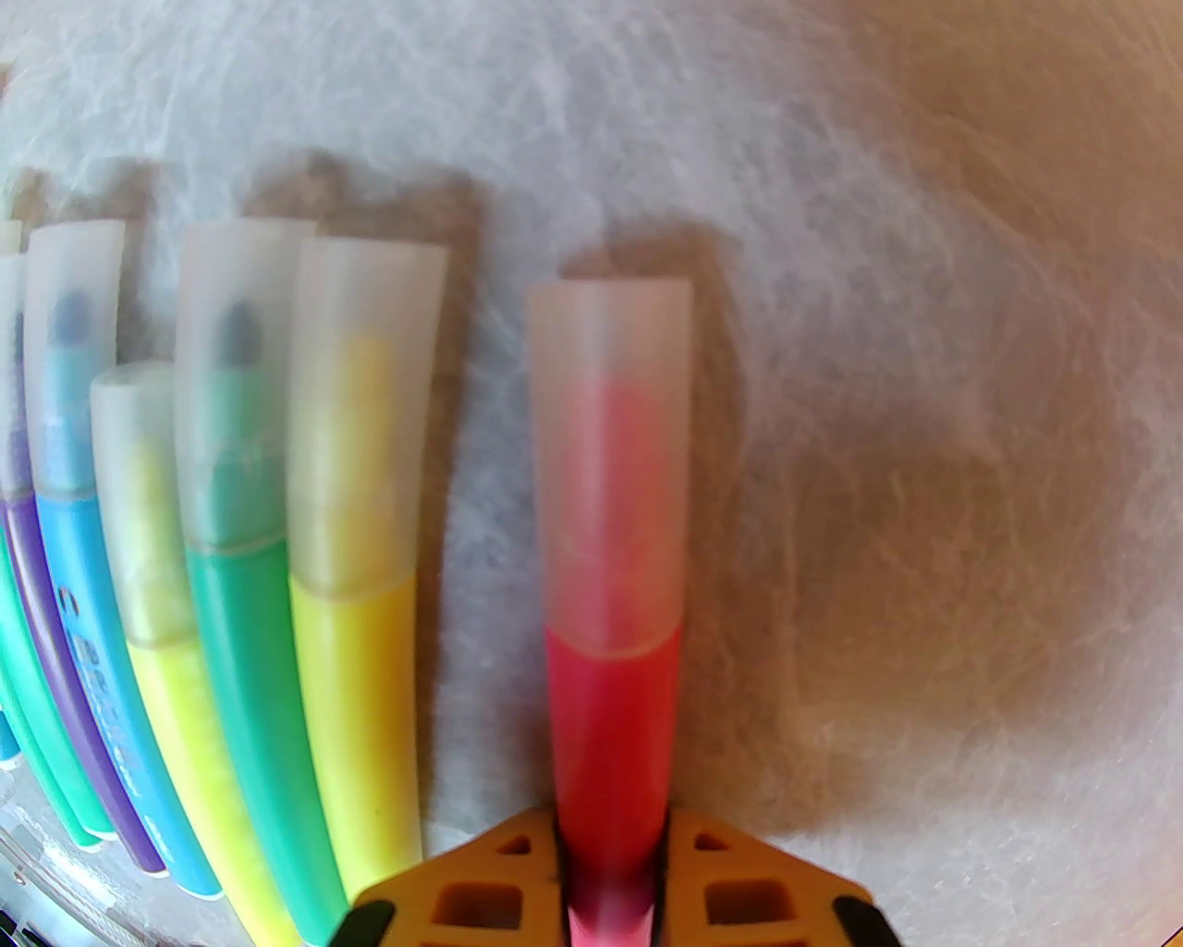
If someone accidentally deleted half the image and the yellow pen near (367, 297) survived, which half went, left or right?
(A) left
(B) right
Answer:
(B)
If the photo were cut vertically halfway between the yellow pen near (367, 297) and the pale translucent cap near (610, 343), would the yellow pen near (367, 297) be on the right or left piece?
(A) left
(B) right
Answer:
(A)
